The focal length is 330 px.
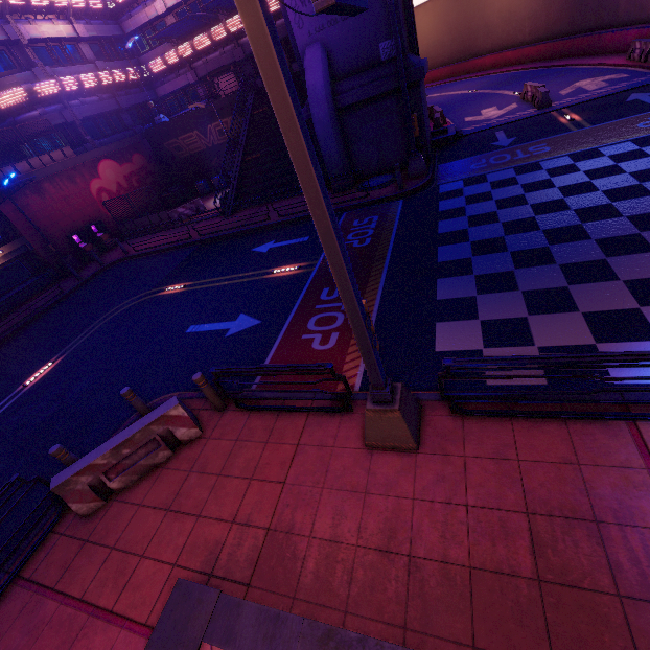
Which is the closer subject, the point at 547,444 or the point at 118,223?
the point at 547,444

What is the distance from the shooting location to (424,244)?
35.0 ft

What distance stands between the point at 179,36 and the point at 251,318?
1166 inches

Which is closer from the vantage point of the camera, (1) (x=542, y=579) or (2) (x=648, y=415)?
(1) (x=542, y=579)

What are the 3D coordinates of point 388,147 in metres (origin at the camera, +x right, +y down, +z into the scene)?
(3.19, -8.92, 16.70)

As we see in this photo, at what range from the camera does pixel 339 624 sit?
396cm

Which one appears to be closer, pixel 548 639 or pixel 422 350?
pixel 548 639

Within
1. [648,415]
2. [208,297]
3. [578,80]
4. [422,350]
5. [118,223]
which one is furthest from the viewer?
[118,223]

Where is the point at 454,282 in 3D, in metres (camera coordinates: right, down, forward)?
(3.34, -1.10, 8.62)

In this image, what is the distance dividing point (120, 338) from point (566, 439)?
44.6 feet

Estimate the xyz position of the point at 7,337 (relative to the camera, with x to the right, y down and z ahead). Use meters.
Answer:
(-15.71, 0.58, 16.69)

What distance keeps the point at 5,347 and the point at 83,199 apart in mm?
13189

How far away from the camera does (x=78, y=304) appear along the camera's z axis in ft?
57.0

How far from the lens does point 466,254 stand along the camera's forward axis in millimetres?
9445

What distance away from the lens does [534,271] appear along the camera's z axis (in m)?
7.95

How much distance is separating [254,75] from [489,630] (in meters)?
35.5

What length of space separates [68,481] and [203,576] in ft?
10.5

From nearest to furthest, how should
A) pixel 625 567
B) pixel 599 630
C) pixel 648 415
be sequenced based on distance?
pixel 599 630, pixel 625 567, pixel 648 415

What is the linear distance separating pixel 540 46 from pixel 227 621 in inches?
1632

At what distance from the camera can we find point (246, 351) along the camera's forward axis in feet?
30.3

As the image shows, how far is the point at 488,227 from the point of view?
33.5ft

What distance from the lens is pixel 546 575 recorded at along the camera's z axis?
12.1 ft

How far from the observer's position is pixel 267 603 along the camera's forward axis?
4350 millimetres
